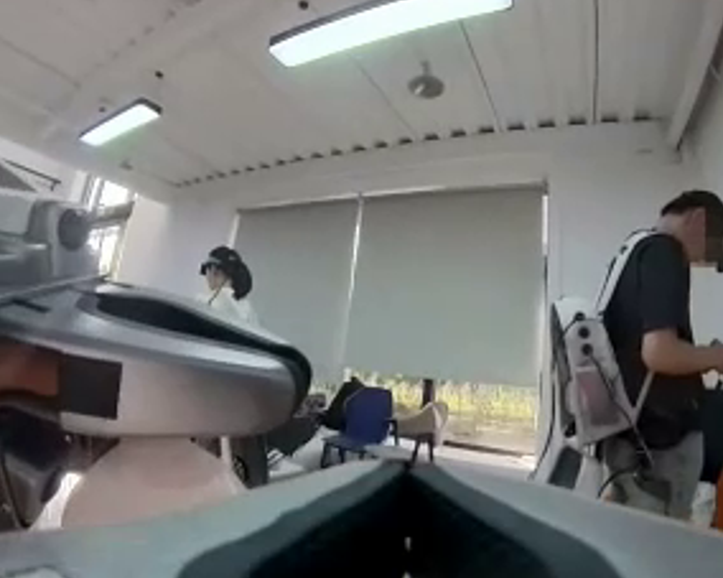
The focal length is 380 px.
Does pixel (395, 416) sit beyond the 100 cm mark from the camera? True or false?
True

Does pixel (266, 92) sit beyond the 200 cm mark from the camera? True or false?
True

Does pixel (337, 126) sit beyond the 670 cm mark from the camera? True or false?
False

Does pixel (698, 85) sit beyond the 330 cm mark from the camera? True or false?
False

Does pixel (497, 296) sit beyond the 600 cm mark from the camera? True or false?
False

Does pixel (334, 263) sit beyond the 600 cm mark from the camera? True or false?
False

